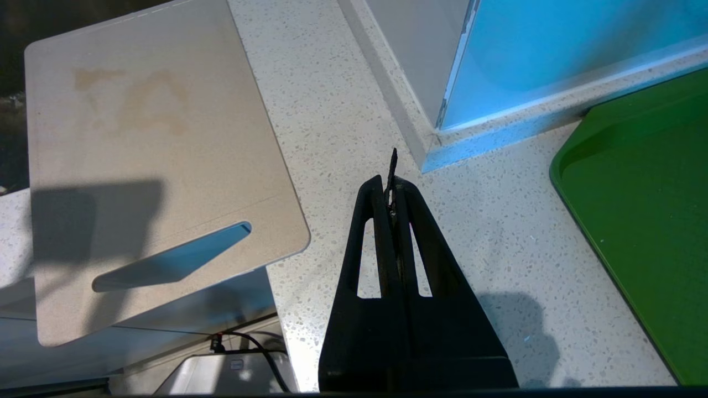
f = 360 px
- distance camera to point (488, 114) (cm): 33.3
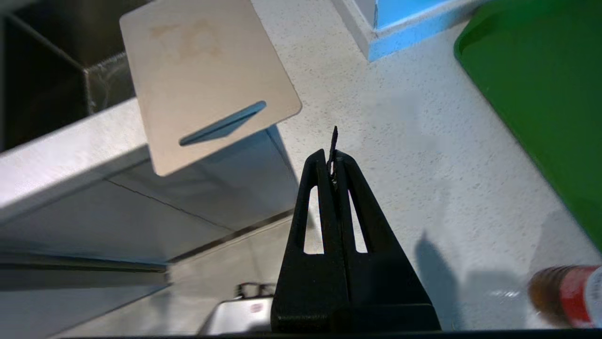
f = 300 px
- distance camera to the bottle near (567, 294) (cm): 27.3
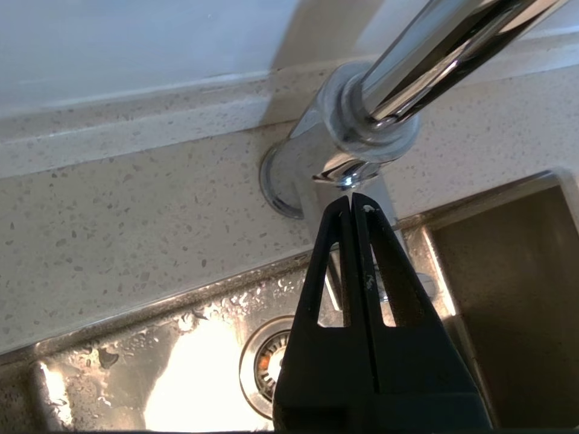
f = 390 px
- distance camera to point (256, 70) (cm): 24.9
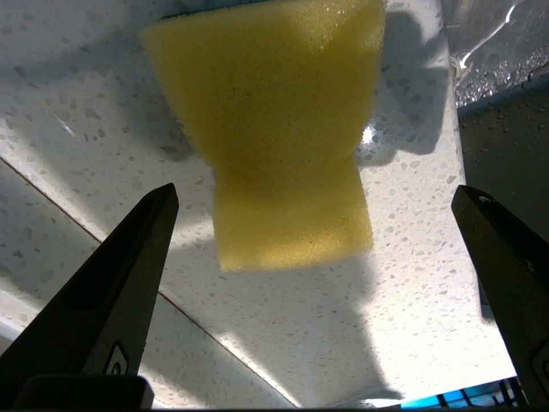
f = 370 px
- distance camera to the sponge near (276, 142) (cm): 11.3
